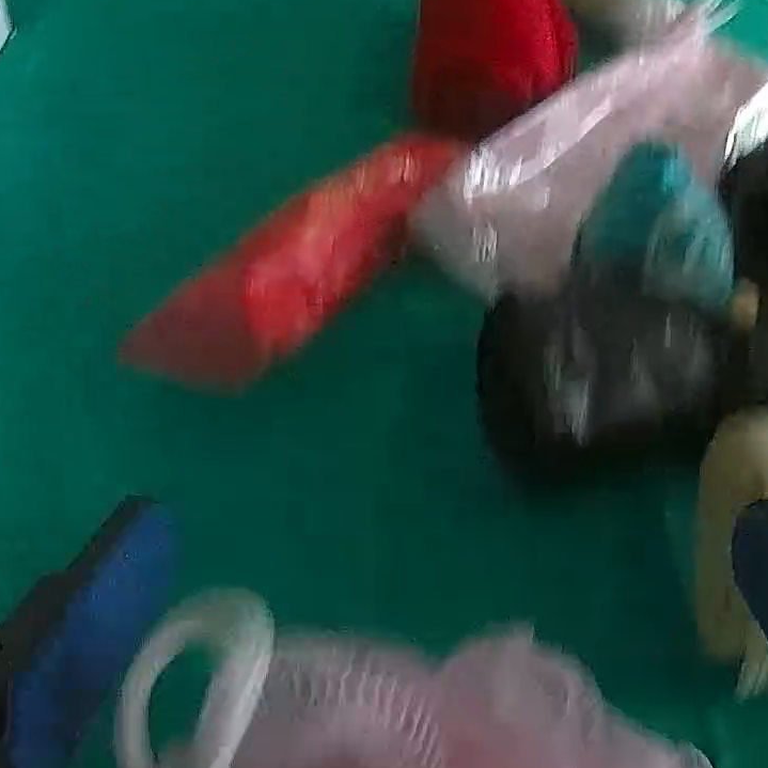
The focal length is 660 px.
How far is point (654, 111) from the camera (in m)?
0.229
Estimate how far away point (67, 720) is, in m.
0.062
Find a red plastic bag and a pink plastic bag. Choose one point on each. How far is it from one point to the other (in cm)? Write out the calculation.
Red plastic bag: pixel (319, 250), depth ≈ 16.2 cm
Pink plastic bag: pixel (503, 217), depth ≈ 20.1 cm
Offset across the image ≈ 5.1 cm
Depth offset = 20.1 - 16.2 = 3.9 cm
Straight-line distance = √(offset across the image² + depth offset²) = √(5.1² + 3.9²) = 6.4 cm
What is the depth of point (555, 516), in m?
0.164
